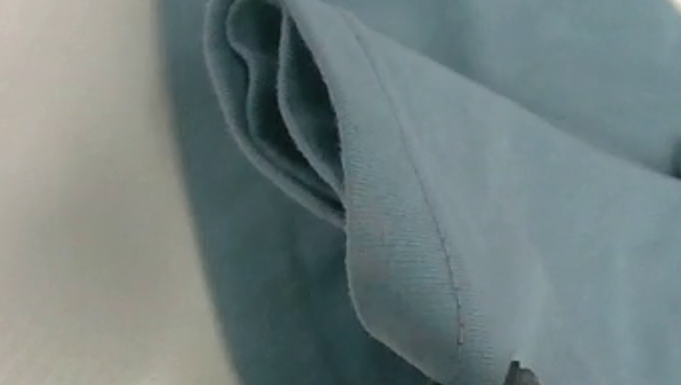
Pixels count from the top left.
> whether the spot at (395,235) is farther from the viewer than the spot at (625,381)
no
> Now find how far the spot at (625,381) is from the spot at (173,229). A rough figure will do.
about 134 mm
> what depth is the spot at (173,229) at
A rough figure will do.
about 210 mm
